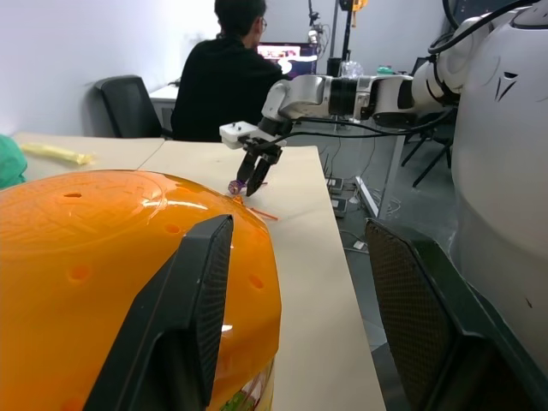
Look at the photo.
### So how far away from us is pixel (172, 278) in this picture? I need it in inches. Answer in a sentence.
In camera coordinates, pixel (172, 278) has a depth of 2.7 in.

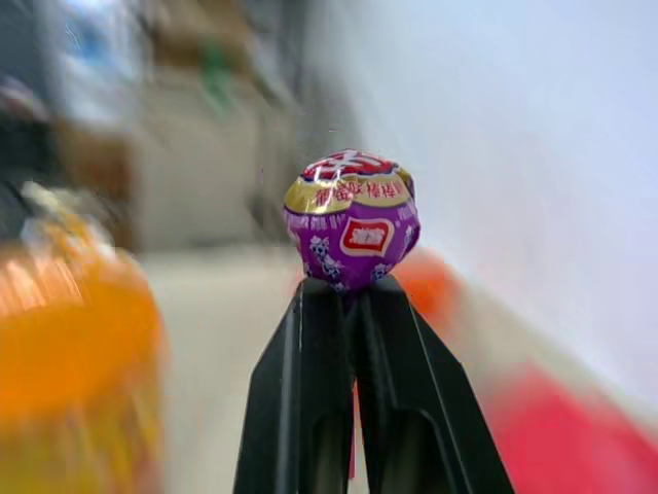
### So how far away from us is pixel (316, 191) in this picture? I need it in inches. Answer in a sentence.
In camera coordinates, pixel (316, 191) has a depth of 3.1 in.

